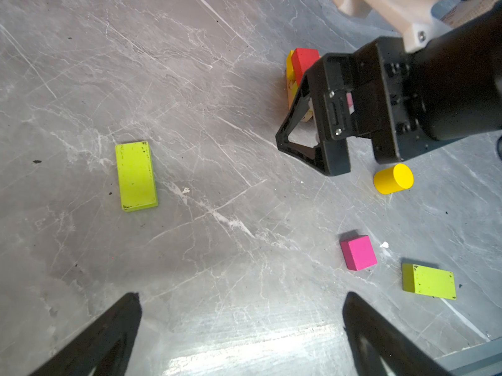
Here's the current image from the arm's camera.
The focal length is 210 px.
From the viewpoint of this photo, the yellow cylinder is 25.4 cm away.
Based on the photo, the length of the lime-green block seen at column 133, row 154 is estimated at 6.2 cm.
Seen from the camera, the lime-green block seen at column 133, row 154 lies at a depth of 20.5 cm.
The Euclidean distance from the pink block seen at column 357, row 248 to the lime-green block seen at column 133, row 154 measures 25.4 cm.
The physical width of the pink block seen at column 357, row 248 comes out to 3.4 cm.
